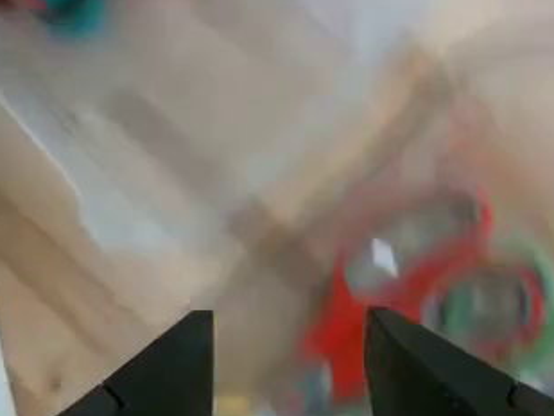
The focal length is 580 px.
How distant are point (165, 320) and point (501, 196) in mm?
159

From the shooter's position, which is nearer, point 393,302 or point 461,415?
point 461,415

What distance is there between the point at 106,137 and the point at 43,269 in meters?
0.069

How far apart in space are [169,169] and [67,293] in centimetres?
7.4

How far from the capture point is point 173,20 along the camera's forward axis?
0.283 metres

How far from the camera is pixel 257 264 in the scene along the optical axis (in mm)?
264

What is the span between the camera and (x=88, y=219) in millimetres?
270

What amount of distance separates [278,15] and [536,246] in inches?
6.18

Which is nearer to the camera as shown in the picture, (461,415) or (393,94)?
(461,415)

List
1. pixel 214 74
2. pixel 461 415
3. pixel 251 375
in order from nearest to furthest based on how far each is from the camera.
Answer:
1. pixel 461 415
2. pixel 251 375
3. pixel 214 74

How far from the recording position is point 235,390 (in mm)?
256

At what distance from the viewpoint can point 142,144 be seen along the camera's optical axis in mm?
274

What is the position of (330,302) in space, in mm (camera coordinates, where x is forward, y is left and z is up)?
(260, -23, -42)

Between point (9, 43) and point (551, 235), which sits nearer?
point (551, 235)

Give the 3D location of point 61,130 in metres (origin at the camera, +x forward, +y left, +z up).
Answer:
(0.277, 0.103, 0.037)

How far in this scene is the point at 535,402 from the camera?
7.0 cm

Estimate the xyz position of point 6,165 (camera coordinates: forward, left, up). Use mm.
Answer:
(275, 130, 20)

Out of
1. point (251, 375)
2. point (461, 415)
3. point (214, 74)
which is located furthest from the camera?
point (214, 74)

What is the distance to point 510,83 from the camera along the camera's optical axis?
0.272m

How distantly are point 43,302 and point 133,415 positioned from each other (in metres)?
0.220

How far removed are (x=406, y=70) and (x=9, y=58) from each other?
19.0 centimetres

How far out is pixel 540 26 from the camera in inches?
10.87

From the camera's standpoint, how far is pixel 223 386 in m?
0.257
